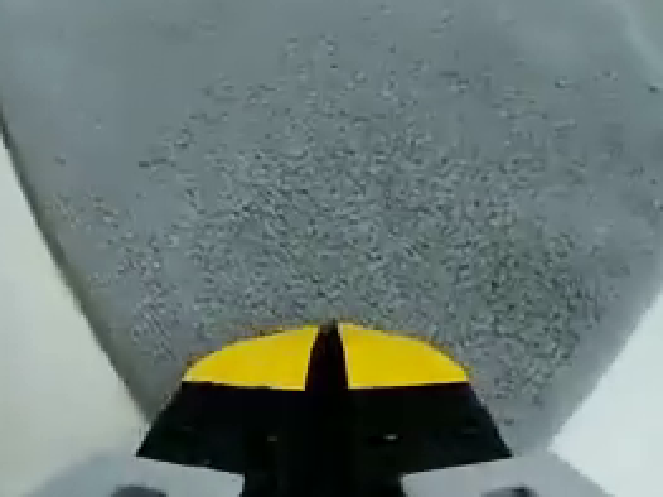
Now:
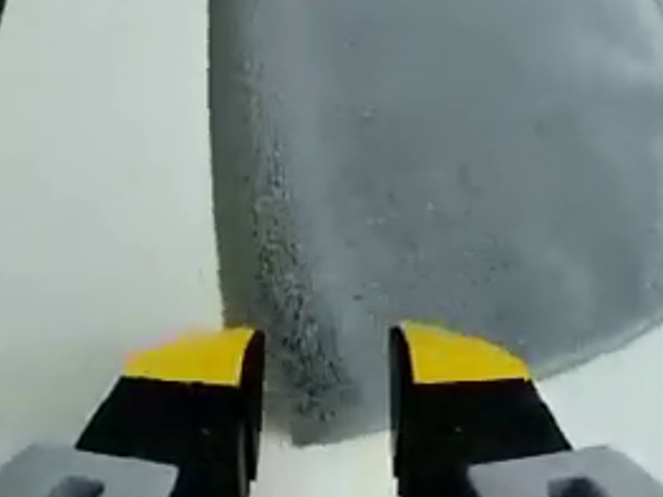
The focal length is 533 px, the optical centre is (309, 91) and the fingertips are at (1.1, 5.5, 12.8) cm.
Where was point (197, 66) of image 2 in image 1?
[39, 254]
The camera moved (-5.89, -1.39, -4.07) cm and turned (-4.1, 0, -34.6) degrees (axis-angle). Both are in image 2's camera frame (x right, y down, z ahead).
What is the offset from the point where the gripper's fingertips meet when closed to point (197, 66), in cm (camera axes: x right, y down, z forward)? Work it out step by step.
In image 1: (39, 254)
Lens distortion: too large to triangulate
Estimated depth: about 17.3 cm
Right of the camera = (x - centre x) * depth / focal length = (197 - 309) * 17.3 / 533 = -3.6 cm
Down from the camera = (y - centre y) * depth / focal length = (66 - 91) * 17.3 / 533 = -0.8 cm
Offset = (right, down, depth) - fingertips = (-3.6, -0.8, 17.3) - (1.1, 5.5, 12.8) = (-4.7, -6.3, 4.5) cm
Would the fingertips close on that exact spot? no
